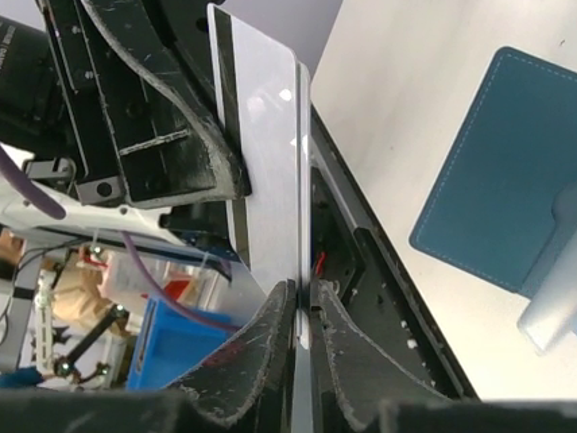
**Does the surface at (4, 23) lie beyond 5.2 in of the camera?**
yep

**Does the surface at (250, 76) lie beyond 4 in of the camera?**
yep

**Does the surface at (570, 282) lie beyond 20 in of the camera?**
nope

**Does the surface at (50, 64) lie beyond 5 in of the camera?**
yep

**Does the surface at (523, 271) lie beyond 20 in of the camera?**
nope

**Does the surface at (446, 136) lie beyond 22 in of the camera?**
nope

